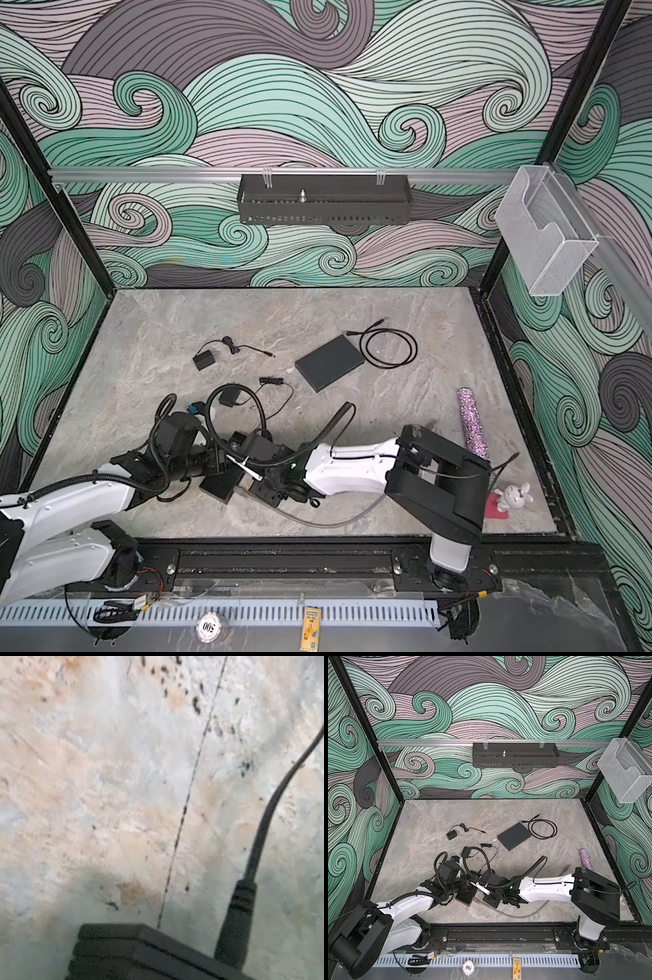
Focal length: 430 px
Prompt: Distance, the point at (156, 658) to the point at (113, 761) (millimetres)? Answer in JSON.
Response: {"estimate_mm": 36}

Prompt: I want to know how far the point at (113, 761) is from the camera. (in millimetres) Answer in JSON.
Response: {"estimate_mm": 125}

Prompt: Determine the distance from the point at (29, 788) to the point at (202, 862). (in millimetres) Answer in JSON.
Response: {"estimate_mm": 58}

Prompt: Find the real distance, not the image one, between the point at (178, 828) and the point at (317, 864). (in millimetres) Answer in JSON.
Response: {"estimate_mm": 67}

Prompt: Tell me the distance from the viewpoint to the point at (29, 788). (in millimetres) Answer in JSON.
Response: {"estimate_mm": 108}

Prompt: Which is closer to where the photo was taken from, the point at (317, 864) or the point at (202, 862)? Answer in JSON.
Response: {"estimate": "point at (202, 862)"}

